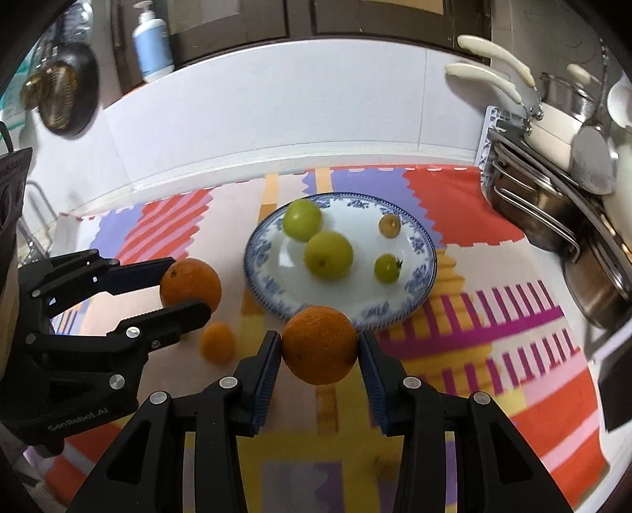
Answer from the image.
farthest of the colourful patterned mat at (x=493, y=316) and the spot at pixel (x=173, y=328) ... the colourful patterned mat at (x=493, y=316)
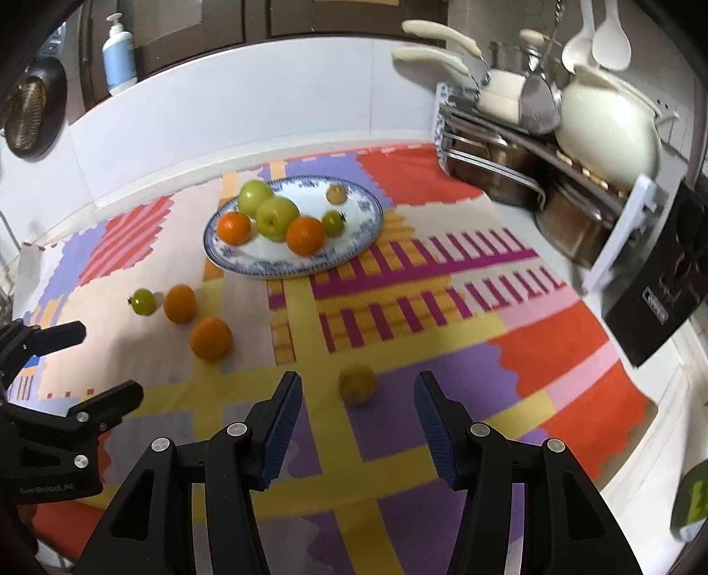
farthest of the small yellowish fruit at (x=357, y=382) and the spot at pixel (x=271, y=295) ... the spot at pixel (x=271, y=295)
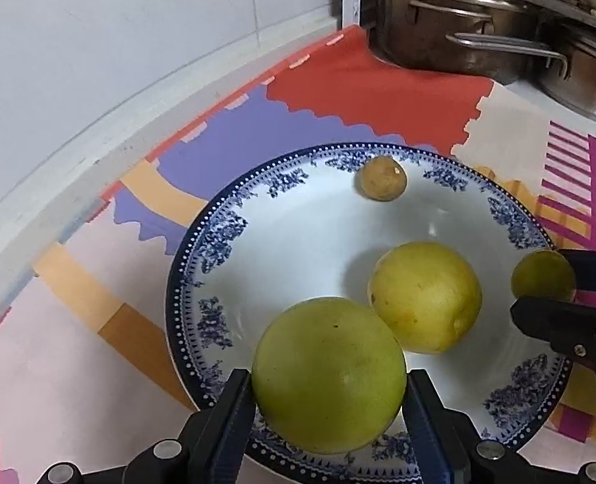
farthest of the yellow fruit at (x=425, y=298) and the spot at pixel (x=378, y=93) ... the spot at pixel (x=378, y=93)
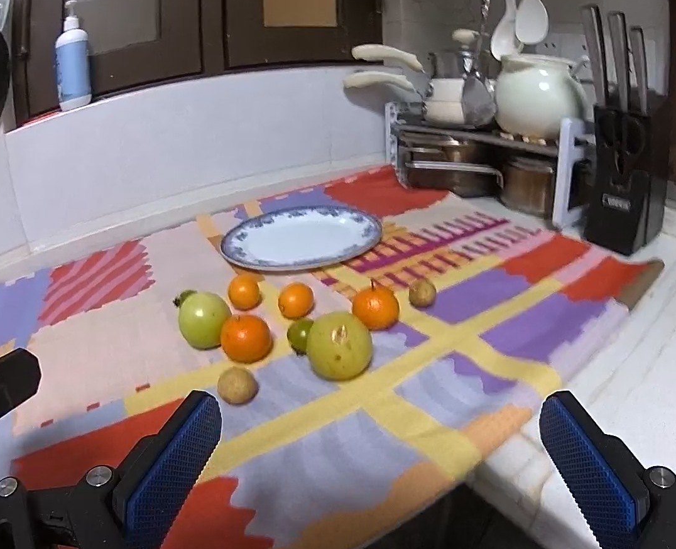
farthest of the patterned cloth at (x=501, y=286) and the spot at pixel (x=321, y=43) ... the spot at pixel (x=321, y=43)
